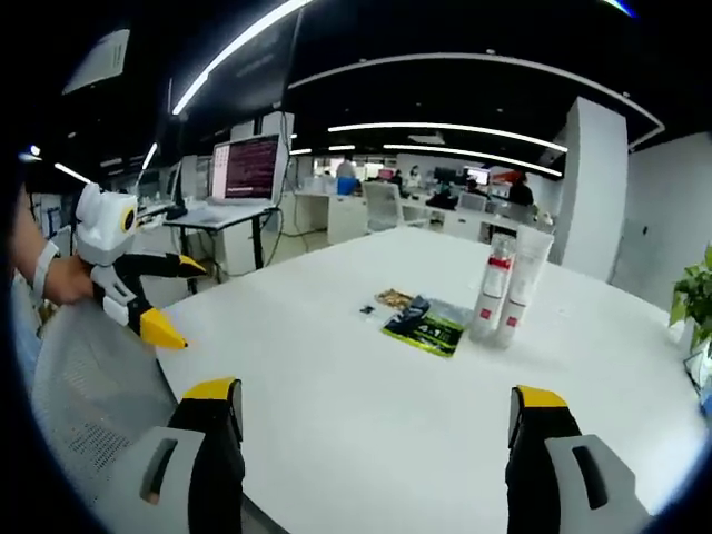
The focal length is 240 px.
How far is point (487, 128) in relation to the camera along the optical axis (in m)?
3.69

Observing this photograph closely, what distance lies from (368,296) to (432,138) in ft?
18.75

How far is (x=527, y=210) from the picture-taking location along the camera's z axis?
9.655ft

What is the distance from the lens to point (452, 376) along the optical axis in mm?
272

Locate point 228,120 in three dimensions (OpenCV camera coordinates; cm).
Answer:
(-46.9, -52.0, 53.6)

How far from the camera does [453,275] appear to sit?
60.3 cm

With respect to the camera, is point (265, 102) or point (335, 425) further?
point (265, 102)

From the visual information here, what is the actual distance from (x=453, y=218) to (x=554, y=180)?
166.72 inches

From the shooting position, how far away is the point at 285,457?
0.15m

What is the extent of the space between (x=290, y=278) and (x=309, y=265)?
9.5 centimetres

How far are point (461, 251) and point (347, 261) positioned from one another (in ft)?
1.50

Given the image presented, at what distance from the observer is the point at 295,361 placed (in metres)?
0.28

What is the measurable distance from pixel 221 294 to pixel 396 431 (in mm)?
411

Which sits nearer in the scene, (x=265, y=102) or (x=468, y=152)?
(x=265, y=102)

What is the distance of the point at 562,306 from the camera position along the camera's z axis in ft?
1.53

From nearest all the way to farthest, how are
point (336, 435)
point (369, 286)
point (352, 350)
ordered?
1. point (336, 435)
2. point (352, 350)
3. point (369, 286)

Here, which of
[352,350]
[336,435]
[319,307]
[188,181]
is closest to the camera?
[336,435]

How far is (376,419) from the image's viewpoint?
210mm

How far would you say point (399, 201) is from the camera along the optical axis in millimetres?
1901

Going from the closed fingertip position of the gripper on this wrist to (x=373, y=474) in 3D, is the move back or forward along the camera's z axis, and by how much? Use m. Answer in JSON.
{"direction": "forward", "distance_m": 0.024}

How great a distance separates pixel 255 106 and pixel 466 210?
259.7 centimetres

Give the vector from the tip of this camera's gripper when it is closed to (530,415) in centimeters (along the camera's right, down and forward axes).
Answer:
(4.8, -0.4, -6.6)

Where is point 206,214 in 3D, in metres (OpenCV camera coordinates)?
(-0.503, -0.197, 0.570)

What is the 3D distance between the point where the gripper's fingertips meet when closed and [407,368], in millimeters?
172

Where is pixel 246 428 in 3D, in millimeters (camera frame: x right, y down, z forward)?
(-124, 149, 174)

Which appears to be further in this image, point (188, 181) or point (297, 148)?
point (297, 148)

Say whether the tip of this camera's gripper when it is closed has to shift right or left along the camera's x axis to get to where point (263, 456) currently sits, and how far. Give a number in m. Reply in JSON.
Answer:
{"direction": "left", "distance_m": 0.109}
